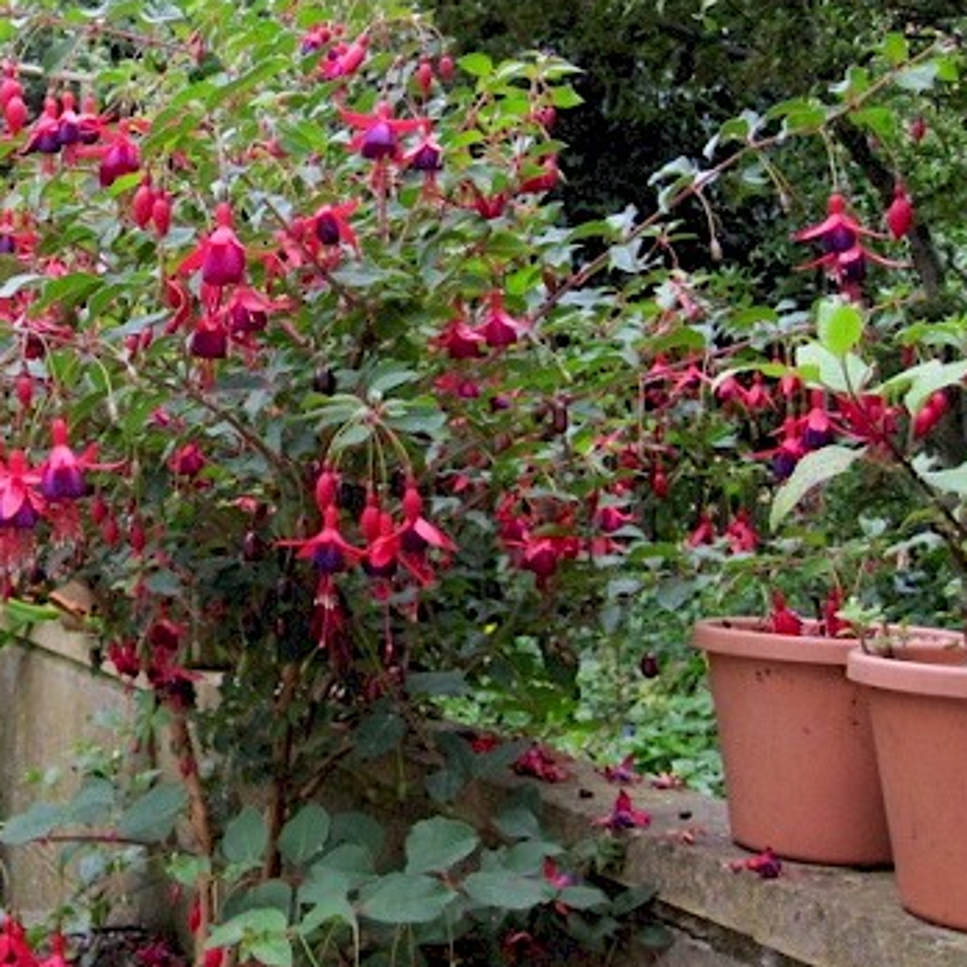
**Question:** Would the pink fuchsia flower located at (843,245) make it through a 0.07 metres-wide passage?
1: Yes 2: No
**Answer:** 1: Yes

